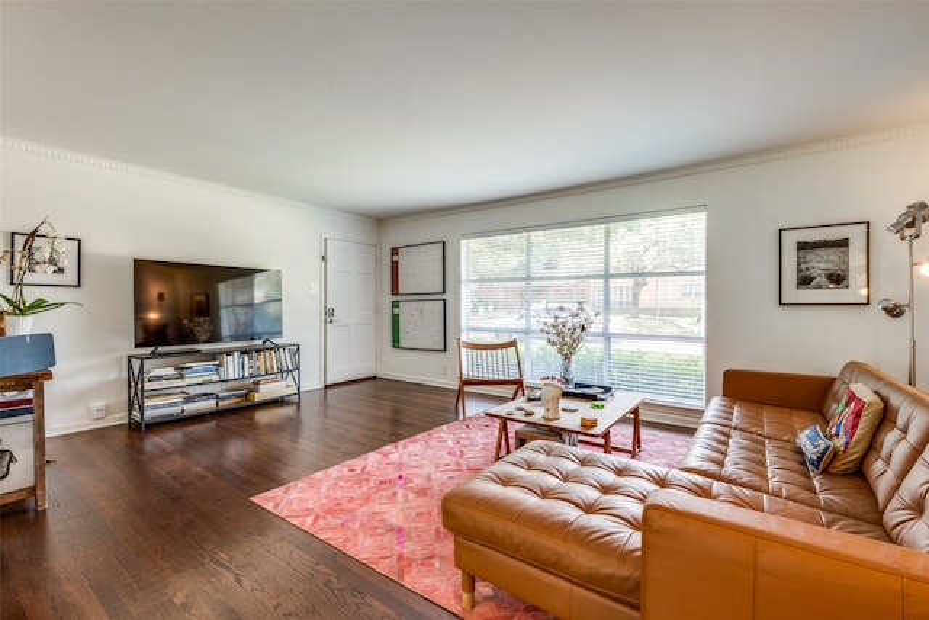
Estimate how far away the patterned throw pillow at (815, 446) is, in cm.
189.3
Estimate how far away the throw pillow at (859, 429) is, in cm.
180.4
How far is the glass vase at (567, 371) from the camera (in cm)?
325.2
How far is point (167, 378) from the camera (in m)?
3.75
